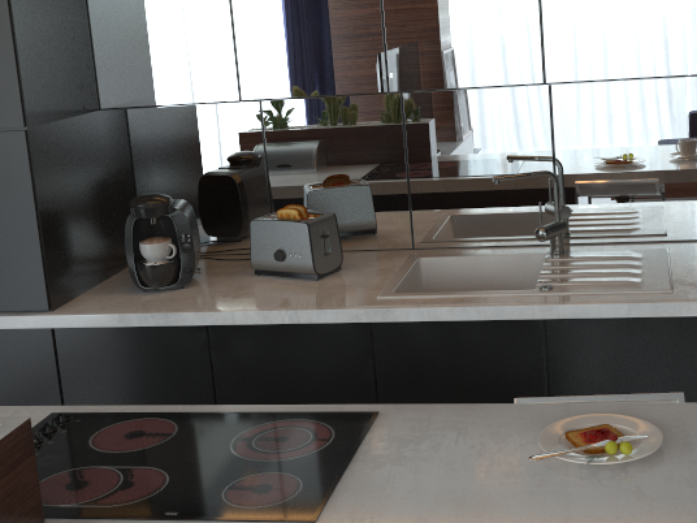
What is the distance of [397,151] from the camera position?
387cm

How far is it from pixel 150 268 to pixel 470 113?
1.15m

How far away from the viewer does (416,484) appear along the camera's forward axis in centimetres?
213

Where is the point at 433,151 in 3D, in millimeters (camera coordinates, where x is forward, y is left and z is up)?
(3845, -287, 370)

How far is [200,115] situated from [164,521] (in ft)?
7.08

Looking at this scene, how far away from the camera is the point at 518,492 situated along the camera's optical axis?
2055 mm

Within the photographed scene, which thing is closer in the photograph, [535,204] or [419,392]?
[419,392]

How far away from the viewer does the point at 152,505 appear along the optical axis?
7.06ft

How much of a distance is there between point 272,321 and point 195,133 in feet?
3.17

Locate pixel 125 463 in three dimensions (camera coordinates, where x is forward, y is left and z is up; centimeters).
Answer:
(236, 44, -40)

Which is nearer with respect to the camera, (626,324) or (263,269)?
(626,324)

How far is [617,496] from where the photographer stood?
200 centimetres

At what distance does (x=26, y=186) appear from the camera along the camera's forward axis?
11.4 feet

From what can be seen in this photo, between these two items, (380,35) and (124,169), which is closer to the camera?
(380,35)

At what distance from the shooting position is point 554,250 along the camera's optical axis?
12.0 ft

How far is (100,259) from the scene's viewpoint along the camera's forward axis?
153 inches

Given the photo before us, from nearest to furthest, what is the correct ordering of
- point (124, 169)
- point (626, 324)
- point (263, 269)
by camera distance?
point (626, 324)
point (263, 269)
point (124, 169)

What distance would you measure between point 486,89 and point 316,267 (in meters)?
0.82

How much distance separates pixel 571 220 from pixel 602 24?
2.28 feet

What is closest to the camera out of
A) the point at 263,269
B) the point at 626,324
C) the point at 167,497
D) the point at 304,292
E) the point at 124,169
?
the point at 167,497

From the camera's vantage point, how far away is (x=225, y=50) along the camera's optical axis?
12.2ft

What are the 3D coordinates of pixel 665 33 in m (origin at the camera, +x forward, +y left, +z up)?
(3.38, -0.96, 0.69)

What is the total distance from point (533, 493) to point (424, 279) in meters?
1.80
